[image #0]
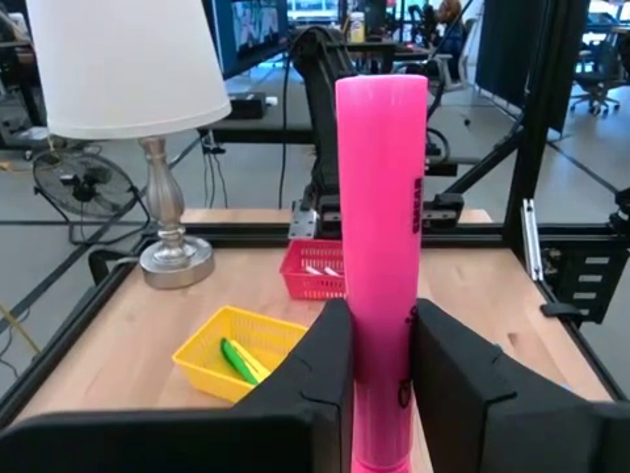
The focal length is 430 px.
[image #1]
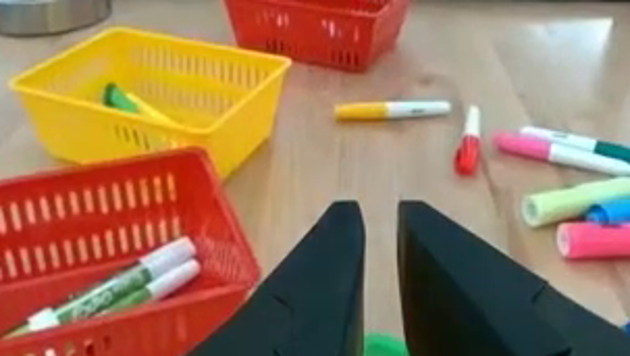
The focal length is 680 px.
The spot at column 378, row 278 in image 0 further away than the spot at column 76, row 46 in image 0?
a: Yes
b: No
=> b
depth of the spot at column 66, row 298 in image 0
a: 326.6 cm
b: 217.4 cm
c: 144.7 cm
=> b
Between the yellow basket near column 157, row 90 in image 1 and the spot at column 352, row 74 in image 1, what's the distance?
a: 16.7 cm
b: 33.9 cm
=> a
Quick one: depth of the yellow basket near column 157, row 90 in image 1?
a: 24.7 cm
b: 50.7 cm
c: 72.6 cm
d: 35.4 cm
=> b
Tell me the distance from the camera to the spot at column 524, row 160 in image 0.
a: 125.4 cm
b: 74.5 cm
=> b
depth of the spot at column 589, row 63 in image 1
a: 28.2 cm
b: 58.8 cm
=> b
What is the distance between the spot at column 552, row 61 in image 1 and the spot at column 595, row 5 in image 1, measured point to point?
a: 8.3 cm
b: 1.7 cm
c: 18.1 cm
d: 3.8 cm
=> c
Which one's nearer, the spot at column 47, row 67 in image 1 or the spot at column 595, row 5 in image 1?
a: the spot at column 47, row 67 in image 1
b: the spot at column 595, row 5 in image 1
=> a
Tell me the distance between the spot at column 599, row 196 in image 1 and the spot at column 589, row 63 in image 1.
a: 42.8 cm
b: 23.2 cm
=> b
